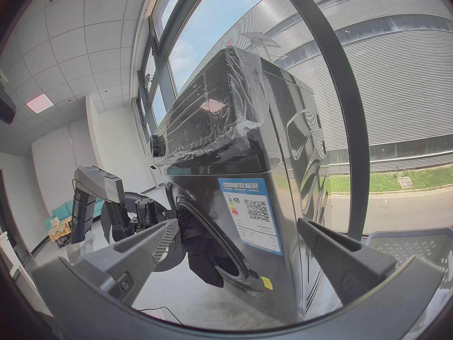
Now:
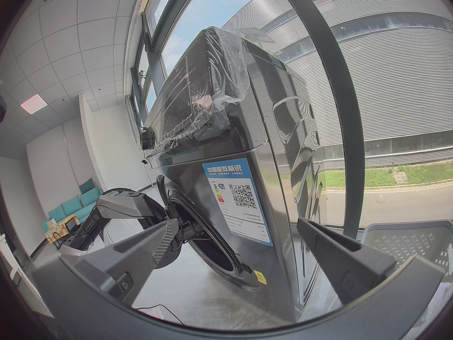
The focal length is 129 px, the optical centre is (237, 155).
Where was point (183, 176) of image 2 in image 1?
[195, 186]
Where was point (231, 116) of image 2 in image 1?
[251, 140]
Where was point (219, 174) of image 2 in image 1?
[235, 190]
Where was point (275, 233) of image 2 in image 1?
[285, 242]
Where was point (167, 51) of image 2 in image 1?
[173, 55]
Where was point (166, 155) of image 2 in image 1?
[178, 165]
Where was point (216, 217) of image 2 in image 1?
[228, 227]
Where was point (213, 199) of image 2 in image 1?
[226, 211]
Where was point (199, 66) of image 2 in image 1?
[219, 89]
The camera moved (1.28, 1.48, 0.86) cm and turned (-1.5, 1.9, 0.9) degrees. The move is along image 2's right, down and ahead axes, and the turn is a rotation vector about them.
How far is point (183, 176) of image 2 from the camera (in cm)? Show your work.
In image 1: (195, 186)
Lens distortion: small
With the camera's turn undone = (195, 186) rotated by (1.5, -1.9, -0.9) degrees = (191, 183)
Disparity in x = 191 − 183 = 8 px, too small to triangulate
Estimated depth ≈ 20.9 cm
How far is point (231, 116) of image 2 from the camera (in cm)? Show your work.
In image 1: (251, 140)
Lens distortion: small
With the camera's turn undone = (251, 140) rotated by (1.5, -1.9, -0.9) degrees = (246, 136)
Disparity in y = 136 − 116 = 20 px
Pixels from centre = 136 − 155 = -19 px
Depth = (focal length × move down − pixels from centre × move ahead) ÷ disparity = (129 × 1.48 − (-19) × 0.86) ÷ 20 = (190.92 − (-16.34)) ÷ 20 = 207.26 ÷ 20 = 10.4 cm
